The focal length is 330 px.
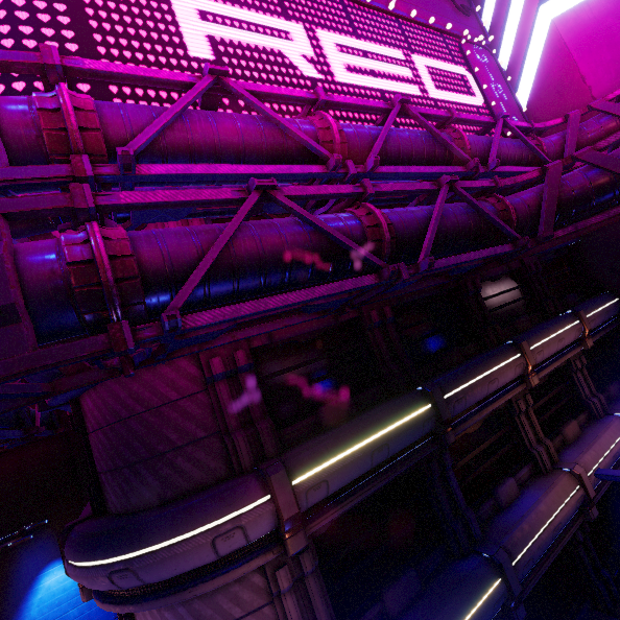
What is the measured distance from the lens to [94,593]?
7.59 m

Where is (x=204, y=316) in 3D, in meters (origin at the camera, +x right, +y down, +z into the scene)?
(-1.47, 0.10, 4.66)

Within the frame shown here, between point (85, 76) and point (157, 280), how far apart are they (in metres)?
3.74

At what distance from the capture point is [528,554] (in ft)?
30.2

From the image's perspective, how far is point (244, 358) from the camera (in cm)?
803

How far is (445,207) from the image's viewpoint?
849 centimetres

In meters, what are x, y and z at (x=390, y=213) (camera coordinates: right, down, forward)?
(1.79, -2.14, 7.43)

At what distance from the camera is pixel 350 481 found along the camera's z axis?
7828mm

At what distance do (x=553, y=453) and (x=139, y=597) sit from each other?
13480mm

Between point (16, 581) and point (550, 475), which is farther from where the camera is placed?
point (16, 581)

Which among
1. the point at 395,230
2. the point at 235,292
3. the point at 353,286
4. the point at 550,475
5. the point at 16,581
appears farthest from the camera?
the point at 16,581

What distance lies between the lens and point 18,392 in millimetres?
4747

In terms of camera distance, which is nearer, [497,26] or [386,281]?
[386,281]

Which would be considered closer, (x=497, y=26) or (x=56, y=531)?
(x=56, y=531)

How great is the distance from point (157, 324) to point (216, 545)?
15.3 ft

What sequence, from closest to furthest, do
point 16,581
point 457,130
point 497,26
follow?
point 457,130 → point 16,581 → point 497,26

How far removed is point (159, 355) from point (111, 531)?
13.2 ft

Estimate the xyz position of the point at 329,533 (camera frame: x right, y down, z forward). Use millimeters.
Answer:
(483, 5585, 8237)

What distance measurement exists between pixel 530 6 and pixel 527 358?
61.8ft

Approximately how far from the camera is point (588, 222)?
969 cm

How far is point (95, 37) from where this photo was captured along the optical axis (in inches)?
285

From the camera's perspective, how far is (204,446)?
7491mm

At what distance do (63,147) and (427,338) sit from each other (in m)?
10.9
